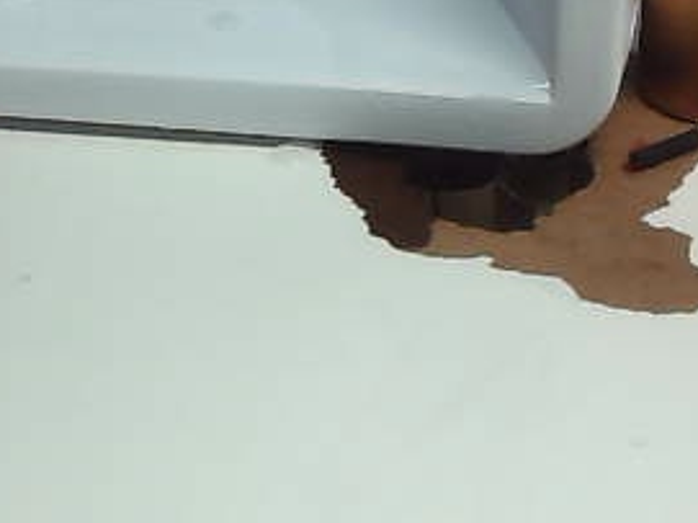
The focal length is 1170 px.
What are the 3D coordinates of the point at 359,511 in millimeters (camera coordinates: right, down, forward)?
(2, 41, 187)

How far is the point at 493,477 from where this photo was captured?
0.190 meters

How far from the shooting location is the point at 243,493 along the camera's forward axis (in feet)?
0.630

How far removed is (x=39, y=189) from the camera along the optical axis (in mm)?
272

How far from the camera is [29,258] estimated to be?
0.251m

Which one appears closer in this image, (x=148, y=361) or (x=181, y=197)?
(x=148, y=361)

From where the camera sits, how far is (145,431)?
0.206 meters

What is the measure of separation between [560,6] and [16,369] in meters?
0.129

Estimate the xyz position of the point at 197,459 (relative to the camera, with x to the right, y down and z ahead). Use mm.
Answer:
(-26, 34, 199)

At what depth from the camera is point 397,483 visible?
192mm

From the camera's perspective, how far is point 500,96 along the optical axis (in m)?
0.254

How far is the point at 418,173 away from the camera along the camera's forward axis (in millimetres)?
262

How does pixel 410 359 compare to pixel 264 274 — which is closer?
pixel 410 359

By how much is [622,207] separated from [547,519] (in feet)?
0.285

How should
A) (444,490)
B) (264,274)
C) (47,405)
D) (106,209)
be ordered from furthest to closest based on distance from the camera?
(106,209), (264,274), (47,405), (444,490)

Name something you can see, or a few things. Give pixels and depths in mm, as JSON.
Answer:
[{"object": "white table", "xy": [289, 457], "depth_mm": 198}]

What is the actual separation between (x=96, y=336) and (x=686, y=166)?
0.430 feet
